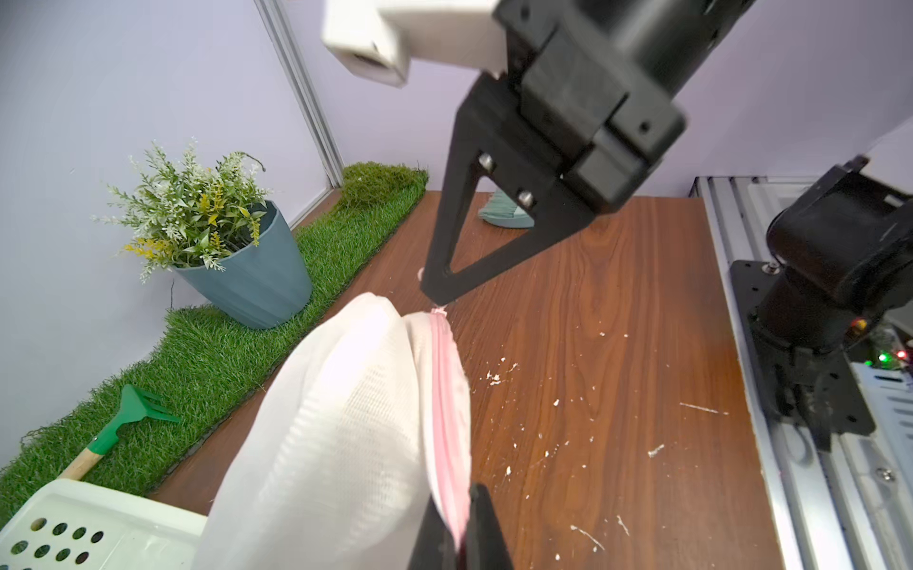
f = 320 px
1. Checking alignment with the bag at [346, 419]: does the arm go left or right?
left
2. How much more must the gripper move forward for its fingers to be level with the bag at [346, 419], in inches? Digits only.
0.5
